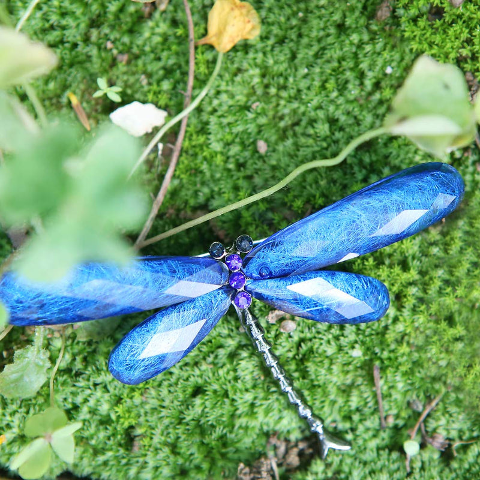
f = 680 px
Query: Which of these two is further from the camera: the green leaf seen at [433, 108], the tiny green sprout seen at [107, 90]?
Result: tiny green sprout
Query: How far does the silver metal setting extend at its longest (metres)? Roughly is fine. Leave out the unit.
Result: 0.03
